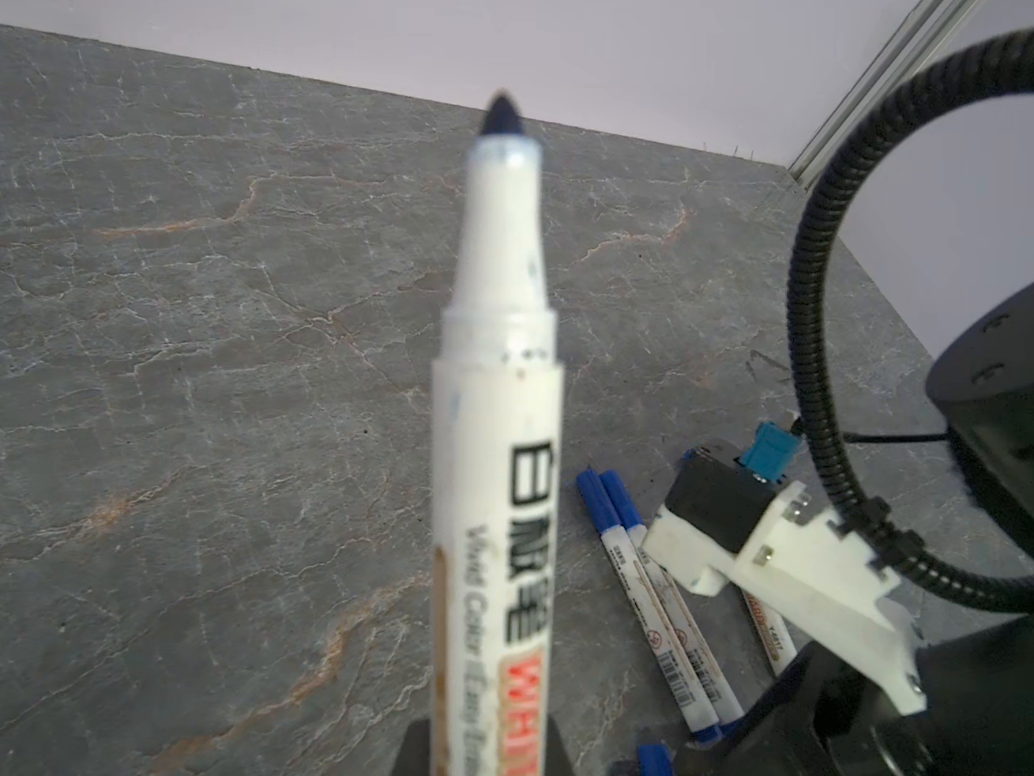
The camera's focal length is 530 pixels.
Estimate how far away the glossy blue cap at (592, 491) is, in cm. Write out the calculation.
Real span ≈ 3.2 cm
Endpoints: (583, 472), (609, 527)
Span in pixels = √((609 − 583)² + (527 − 472)²) = 61 px
Depth = focal length × real span ÷ span in pixels = 530 × 3.2 ÷ 61 = 27.8 cm
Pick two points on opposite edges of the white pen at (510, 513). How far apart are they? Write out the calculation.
Real span ≈ 1.3 cm
Endpoints: (432, 510), (555, 515)
Span in pixels = √((555 − 432)² + (515 − 510)²) = 123 px
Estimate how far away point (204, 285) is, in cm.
30.8
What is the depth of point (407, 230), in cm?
38.5
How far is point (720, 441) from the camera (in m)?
0.337
